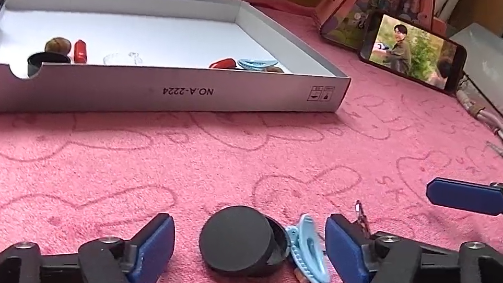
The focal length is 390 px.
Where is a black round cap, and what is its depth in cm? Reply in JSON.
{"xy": [242, 247], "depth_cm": 16.2}
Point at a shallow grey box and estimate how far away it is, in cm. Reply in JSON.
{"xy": [157, 98], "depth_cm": 25.7}
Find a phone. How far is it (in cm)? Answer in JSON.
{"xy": [413, 57], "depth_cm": 53.4}
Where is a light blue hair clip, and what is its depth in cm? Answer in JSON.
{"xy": [310, 254], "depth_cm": 18.2}
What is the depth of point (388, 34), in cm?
53.2
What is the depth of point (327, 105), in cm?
34.2
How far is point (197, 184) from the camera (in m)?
0.21
